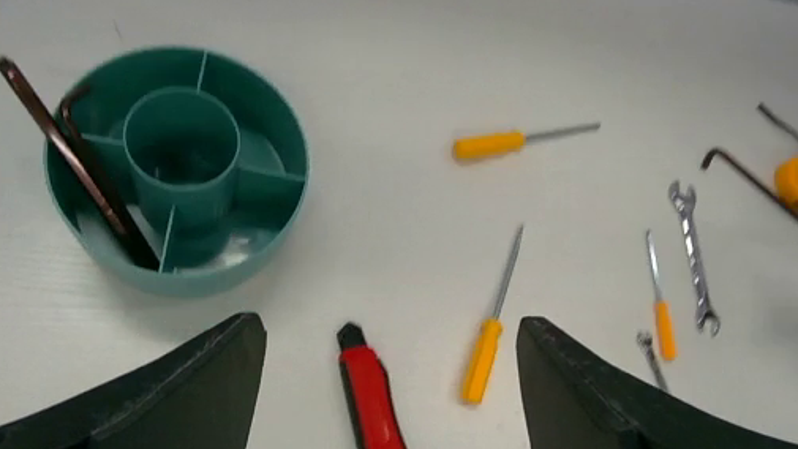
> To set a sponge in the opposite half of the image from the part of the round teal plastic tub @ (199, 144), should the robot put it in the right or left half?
Right.
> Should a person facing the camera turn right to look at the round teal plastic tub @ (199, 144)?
Yes.
